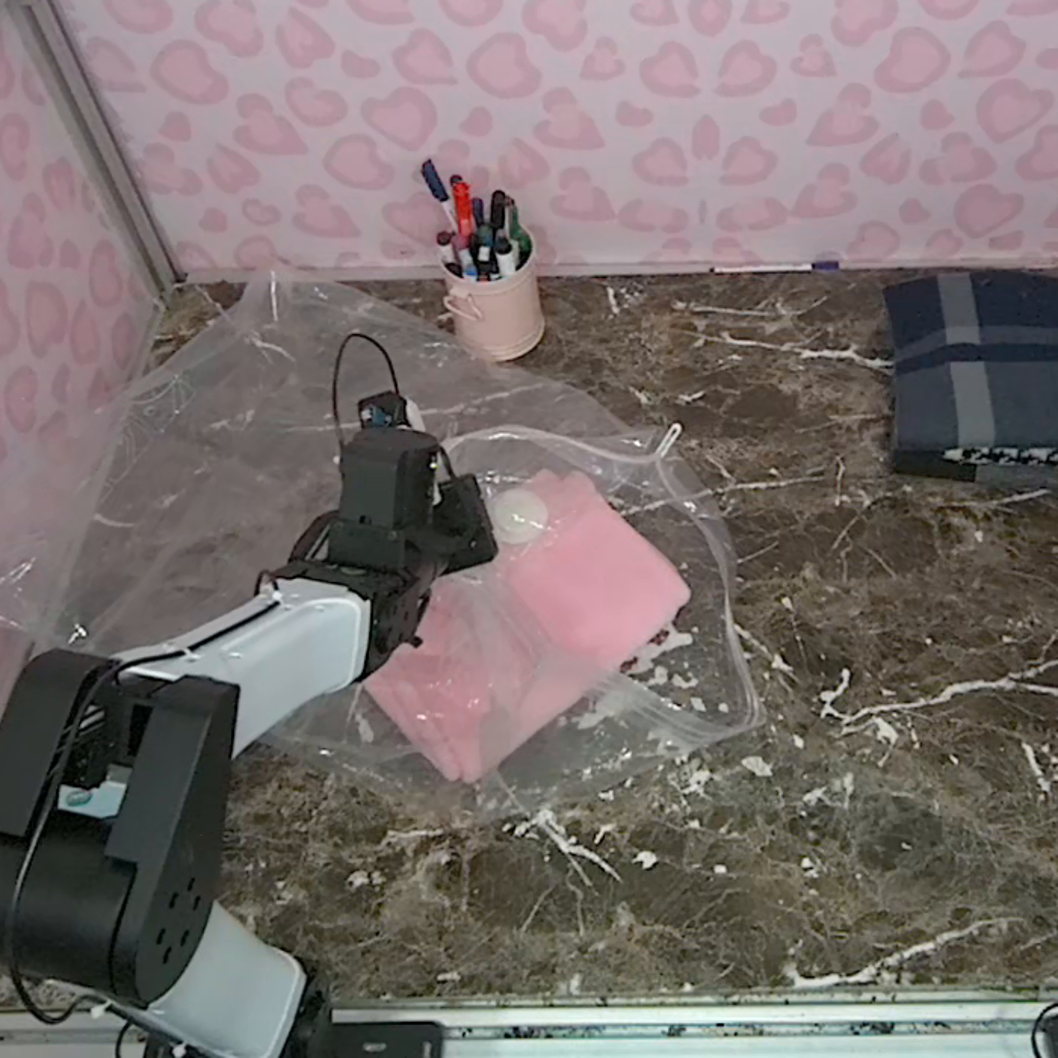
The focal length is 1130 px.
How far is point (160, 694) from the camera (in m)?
0.505
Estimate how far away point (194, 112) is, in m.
1.114
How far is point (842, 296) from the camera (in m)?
1.215
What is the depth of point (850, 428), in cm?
109.9
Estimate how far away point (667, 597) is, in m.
0.958
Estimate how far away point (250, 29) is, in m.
1.053
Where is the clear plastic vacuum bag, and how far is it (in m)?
(596, 629), 0.957 m
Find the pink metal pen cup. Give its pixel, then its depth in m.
(504, 322), 1.125 m
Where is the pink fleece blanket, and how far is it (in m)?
(573, 591), 0.973 m
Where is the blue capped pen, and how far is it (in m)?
(428, 170), 1.088 m
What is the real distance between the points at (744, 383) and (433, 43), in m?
0.444
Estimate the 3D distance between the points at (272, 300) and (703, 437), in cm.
47.4
